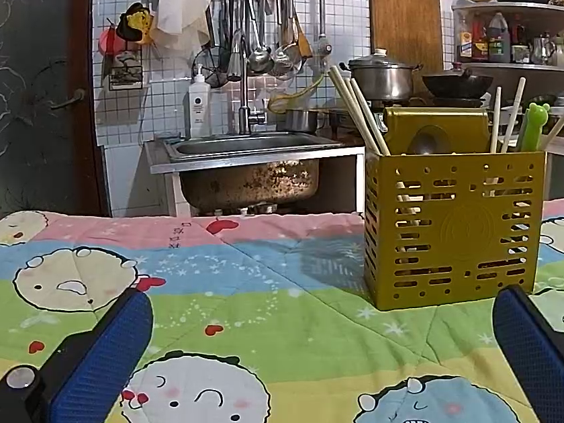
narrower than 100 millimetres, the pot seen at (385, 79)?
no
Range to the green handle seen at (534, 121)?
317 millimetres
